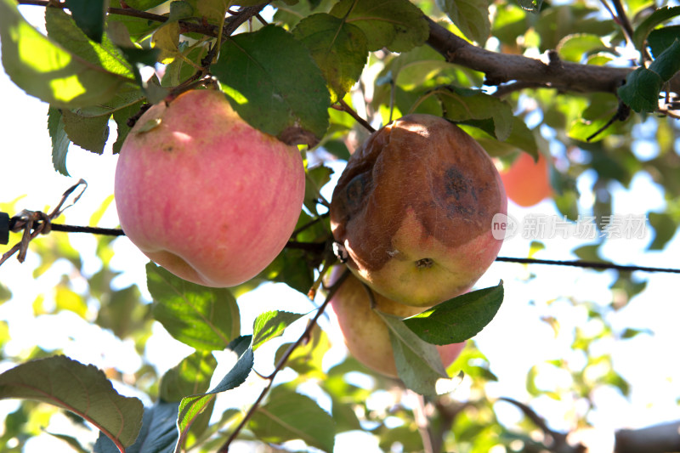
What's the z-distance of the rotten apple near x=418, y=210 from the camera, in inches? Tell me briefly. From where the picture was taken, the rotten apple near x=418, y=210 is about 15.2 inches away.
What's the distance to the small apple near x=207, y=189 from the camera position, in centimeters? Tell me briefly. The camera sees the small apple near x=207, y=189 at a depth of 34.0 centimeters.
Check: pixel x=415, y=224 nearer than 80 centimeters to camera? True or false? true
